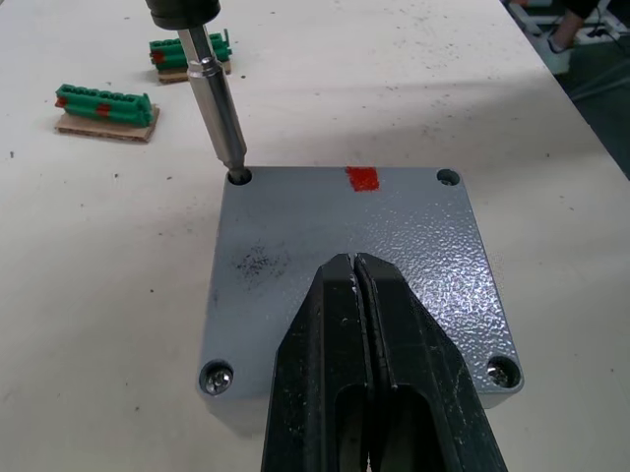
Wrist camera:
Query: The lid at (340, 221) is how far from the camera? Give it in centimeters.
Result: 11.3 cm
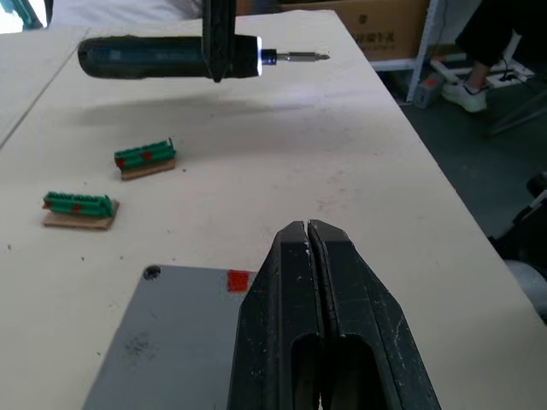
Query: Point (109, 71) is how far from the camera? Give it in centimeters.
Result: 32.2 cm
